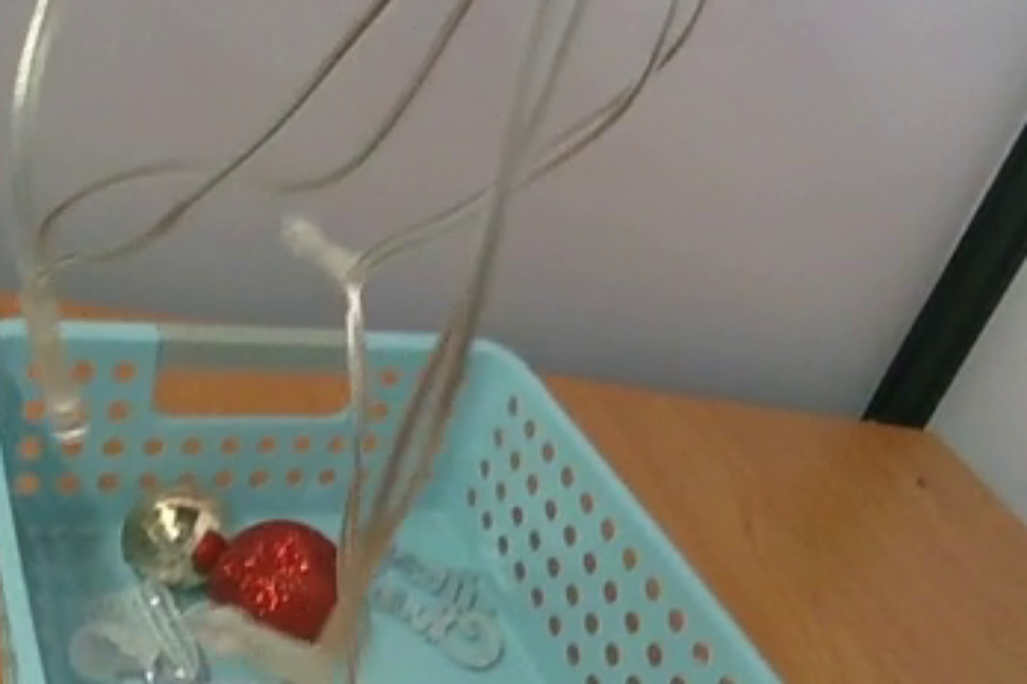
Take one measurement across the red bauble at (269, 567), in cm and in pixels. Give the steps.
Real size ≈ 3.4 cm
Opposite edges: (248, 614), (290, 523)
Apparent size = sqrt((290 - 248)^2 + (614 - 523)^2) = 100 px
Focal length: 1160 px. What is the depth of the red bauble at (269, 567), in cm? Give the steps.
Distance = focal length * real size / apparent size = 1160 * 3.4 / 100 = 39.4 cm
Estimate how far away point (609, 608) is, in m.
0.401
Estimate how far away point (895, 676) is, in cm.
50.7
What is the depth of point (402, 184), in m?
0.637
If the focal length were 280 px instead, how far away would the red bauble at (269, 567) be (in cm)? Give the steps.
Distance = focal length * real size / apparent size = 280 * 3.4 / 100 = 9.5 cm
